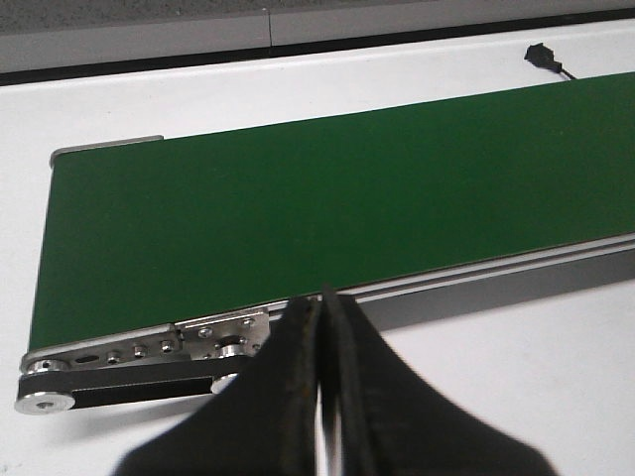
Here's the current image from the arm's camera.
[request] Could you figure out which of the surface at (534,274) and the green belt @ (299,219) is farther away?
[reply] the surface at (534,274)
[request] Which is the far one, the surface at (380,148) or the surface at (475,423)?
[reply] the surface at (380,148)
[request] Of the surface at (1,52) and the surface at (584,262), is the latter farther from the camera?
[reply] no
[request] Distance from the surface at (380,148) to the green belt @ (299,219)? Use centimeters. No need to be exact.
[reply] ~9 cm
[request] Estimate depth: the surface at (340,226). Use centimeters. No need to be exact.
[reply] ~31 cm
